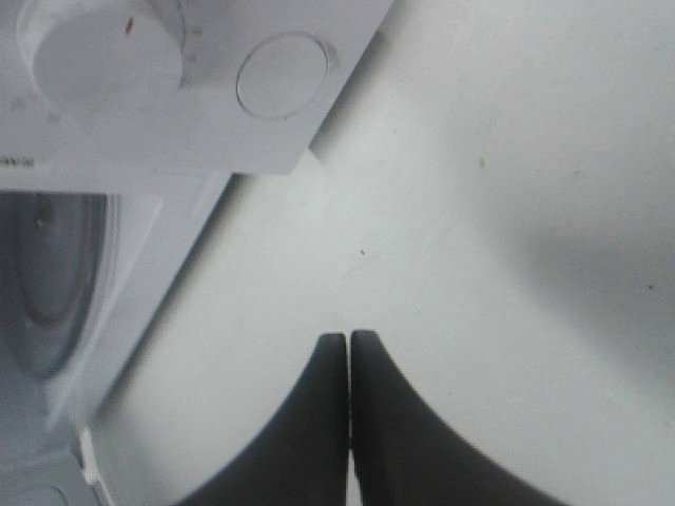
### The surface at (551, 300) nearer to the lens than the surface at (179, 185)?
yes

### What distance is there between the surface at (609, 456) and the surface at (434, 427)?
approximately 9.7cm

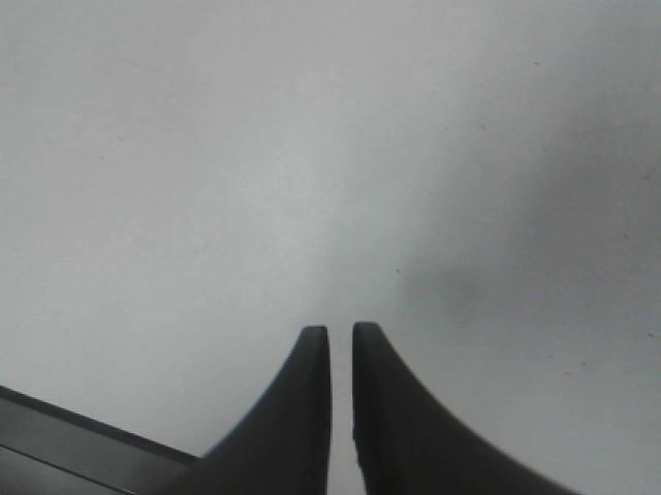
### What distance is there between the surface at (157, 362) and the surface at (584, 358)?
approximately 16.7cm

